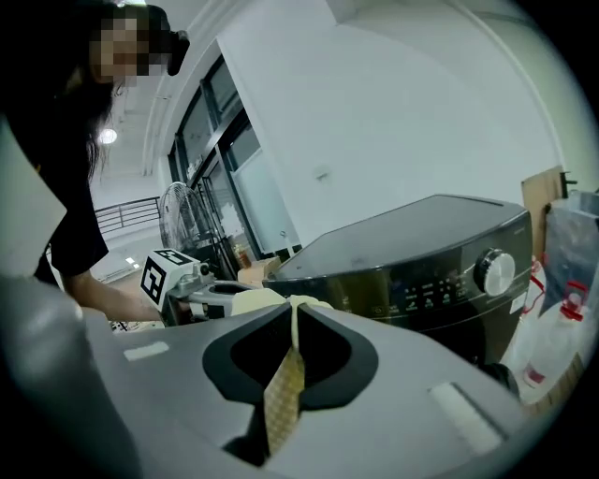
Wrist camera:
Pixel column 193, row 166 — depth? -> 85.6 inches
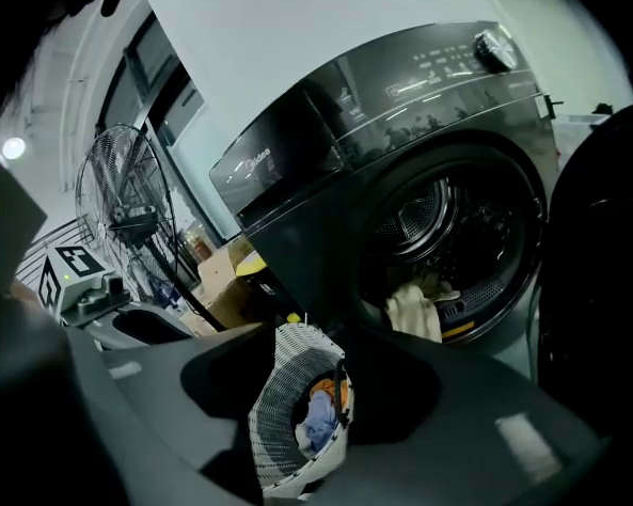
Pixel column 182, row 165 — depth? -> 49.9 inches
